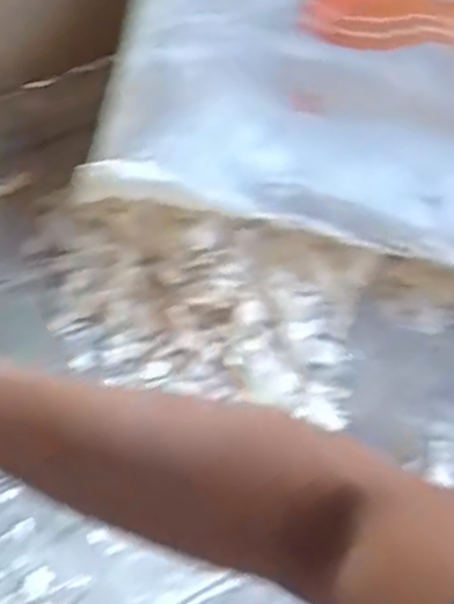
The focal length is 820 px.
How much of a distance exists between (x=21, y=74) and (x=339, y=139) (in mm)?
467

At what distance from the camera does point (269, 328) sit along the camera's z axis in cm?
71.6

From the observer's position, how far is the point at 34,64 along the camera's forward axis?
0.965m

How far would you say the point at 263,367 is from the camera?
704mm

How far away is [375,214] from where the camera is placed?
69.1 cm

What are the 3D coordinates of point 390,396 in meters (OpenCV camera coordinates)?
(0.133, 0.073, 0.699)

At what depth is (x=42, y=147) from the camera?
84.3 cm

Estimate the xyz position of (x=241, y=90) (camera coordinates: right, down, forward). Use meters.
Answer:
(0.013, -0.186, 0.699)

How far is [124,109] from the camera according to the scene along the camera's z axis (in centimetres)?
75.3

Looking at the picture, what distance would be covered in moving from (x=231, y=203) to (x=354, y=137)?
120mm

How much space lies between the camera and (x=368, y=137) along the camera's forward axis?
694mm

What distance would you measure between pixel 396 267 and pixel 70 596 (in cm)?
37.5

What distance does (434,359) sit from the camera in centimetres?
71.3

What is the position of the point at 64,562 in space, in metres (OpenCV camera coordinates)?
(-0.118, 0.183, 0.622)

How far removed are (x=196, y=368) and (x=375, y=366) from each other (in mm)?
151

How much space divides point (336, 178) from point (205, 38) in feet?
0.576

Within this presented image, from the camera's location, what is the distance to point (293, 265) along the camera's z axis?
732mm
